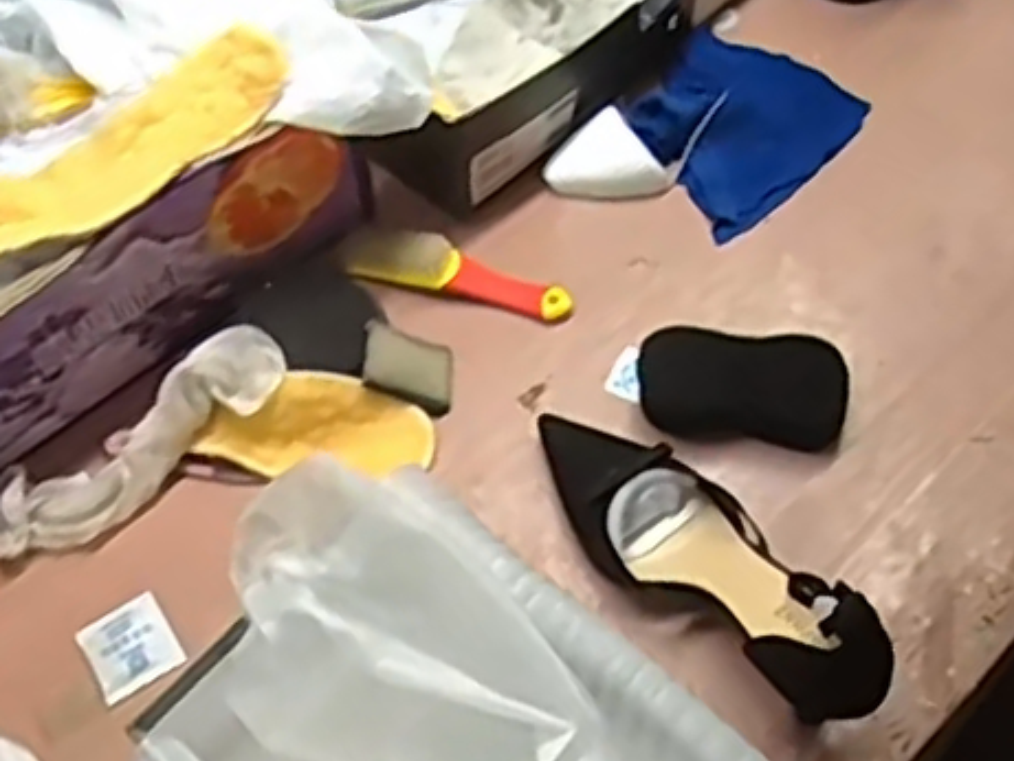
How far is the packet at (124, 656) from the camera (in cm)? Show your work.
Endpoints: (91, 670), (170, 625)
Physical span: about 5.0 cm
Apparent span = sqrt((170 - 91)^2 + (670 - 625)^2) = 91 px
Focal length: about 1240 px
Distance from the camera = focal length * physical span / apparent span = 1240 * 5.0 / 91 = 68.1 cm
